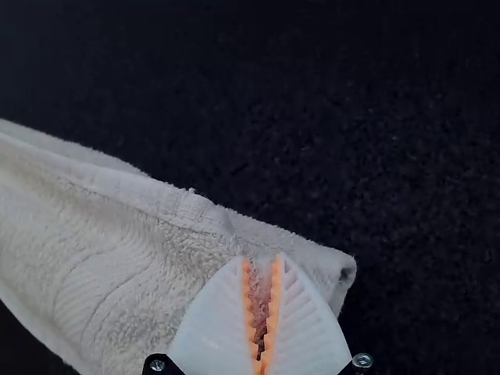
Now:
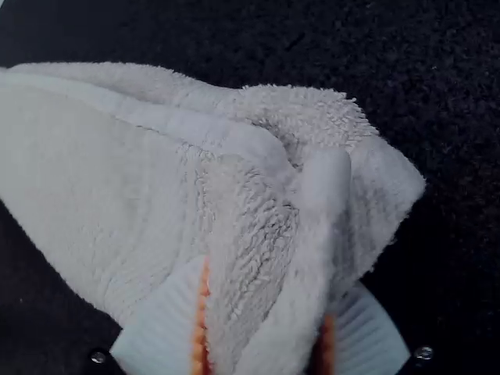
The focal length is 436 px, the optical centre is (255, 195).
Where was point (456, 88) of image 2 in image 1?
[359, 225]
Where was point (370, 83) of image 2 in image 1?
[294, 212]
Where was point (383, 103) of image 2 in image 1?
[302, 229]
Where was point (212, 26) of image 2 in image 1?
[171, 135]
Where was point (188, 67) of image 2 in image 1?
[146, 167]
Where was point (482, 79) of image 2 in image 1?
[380, 219]
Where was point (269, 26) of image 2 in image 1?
[220, 148]
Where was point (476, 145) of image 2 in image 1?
[367, 267]
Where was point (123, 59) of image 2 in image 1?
[84, 140]
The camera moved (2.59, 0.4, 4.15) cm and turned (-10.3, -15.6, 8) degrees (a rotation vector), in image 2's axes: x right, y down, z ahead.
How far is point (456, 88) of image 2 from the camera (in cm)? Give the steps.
Same point in image 1: (359, 225)
Lens distortion: too large to triangulate
Depth ≈ 10.0 cm
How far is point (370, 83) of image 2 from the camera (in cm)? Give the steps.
Same point in image 1: (294, 212)
Lens distortion: too large to triangulate
Depth ≈ 11.6 cm
